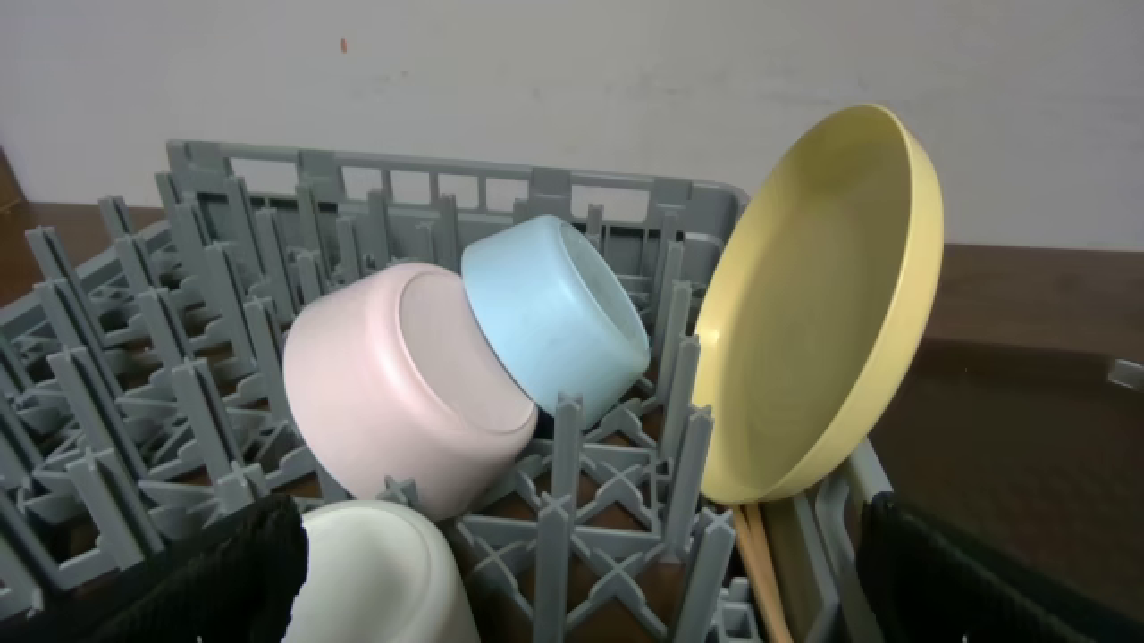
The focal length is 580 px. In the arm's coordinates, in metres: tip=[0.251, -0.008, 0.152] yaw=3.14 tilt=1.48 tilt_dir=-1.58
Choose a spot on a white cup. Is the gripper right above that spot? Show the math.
White cup: at (386, 572)
Spot straight below the gripper: below the image
Gap right in the image ≈ -0.044 m
Gap up in the image ≈ 0.028 m
Image right, in the arm's axes = (cos(yaw), sin(yaw)) = (cos(3.14), sin(3.14)) = (-1.000, 0.002)
Image up, in the arm's axes = (-sin(yaw), cos(yaw)) = (-0.002, -1.000)
Move = gap right × image right + gap up × image up = -0.044 × (-1.000, 0.002) + 0.028 × (-0.002, -1.000) = (0.044, -0.028) m
New position = tip + move = (0.251, -0.008) + (0.044, -0.028) = (0.295, -0.036) m
Distance to move = √(0.044² + (-0.028)²) = 0.052 m
Lined up (within 0.02 m)? 0.052 ≥ 0.02, so no
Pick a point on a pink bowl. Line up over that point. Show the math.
Pink bowl: at (403, 386)
Spot straight below the gripper: below the image
Gap right in the image ≈ -0.062 m
Gap up in the image ≈ 0.115 m
Image right, in the arm's axes = (cos(yaw), sin(yaw)) = (cos(3.14), sin(3.14)) = (-1.000, 0.002)
Image up, in the arm's axes = (-sin(yaw), cos(yaw)) = (-0.002, -1.000)
Move = gap right × image right + gap up × image up = -0.062 × (-1.000, 0.002) + 0.115 × (-0.002, -1.000) = (0.062, -0.115) m
New position = tip + move = (0.251, -0.008) + (0.062, -0.115) = (0.313, -0.123) m
Distance to move = √(0.062² + (-0.115)²) = 0.131 m
Already lined up (within 0.02 m)? 0.131 ≥ 0.02, so no
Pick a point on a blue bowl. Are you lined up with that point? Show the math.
Blue bowl: at (556, 313)
Spot straight below the gripper: below the image
Gap right in the image ≈ -0.005 m
Gap up in the image ≈ 0.166 m
Image right, in the arm's axes = (cos(yaw), sin(yaw)) = (cos(3.14), sin(3.14)) = (-1.000, 0.002)
Image up, in the arm's axes = (-sin(yaw), cos(yaw)) = (-0.002, -1.000)
Move = gap right × image right + gap up × image up = -0.005 × (-1.000, 0.002) + 0.166 × (-0.002, -1.000) = (0.005, -0.166) m
New position = tip + move = (0.251, -0.008) + (0.005, -0.166) = (0.256, -0.174) m
Distance to move = √(0.005² + (-0.166)²) = 0.166 m
Lined up (within 0.02 m)? 0.166 ≥ 0.02, so no
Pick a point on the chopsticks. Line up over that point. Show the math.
Chopsticks: at (760, 572)
Spot straight below the gripper: below the image
Gap right in the image ≈ 0.087 m
Gap up in the image ≈ 0.089 m
Image right, in the arm's axes = (cos(yaw), sin(yaw)) = (cos(3.14), sin(3.14)) = (-1.000, 0.002)
Image up, in the arm's axes = (-sin(yaw), cos(yaw)) = (-0.002, -1.000)
Move = gap right × image right + gap up × image up = 0.087 × (-1.000, 0.002) + 0.089 × (-0.002, -1.000) = (-0.087, -0.089) m
New position = tip + move = (0.251, -0.008) + (-0.087, -0.089) = (0.164, -0.097) m
Distance to move = √((-0.087)² + (-0.089)²) = 0.124 m
Already lined up (within 0.02 m)? 0.124 ≥ 0.02, so no
